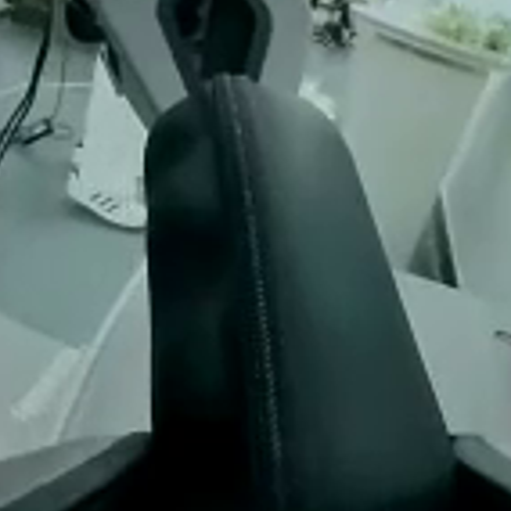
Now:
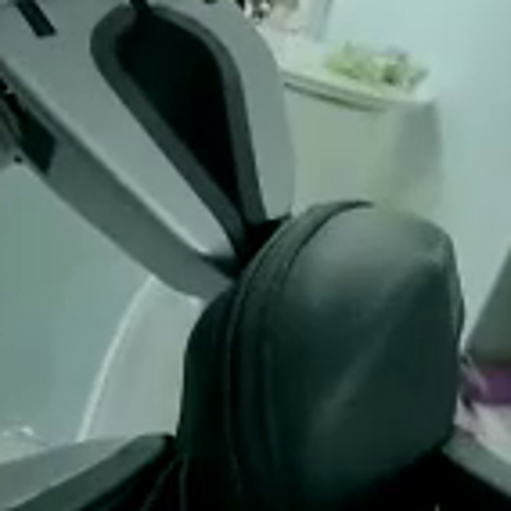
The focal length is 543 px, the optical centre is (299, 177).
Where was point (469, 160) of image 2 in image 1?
out of view
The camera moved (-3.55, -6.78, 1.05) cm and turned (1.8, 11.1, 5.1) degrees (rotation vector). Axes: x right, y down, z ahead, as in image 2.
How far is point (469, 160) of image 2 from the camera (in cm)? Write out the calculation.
Match in image 1: out of view, so can't triangulate
Depth by eye ≈ 126.3 cm
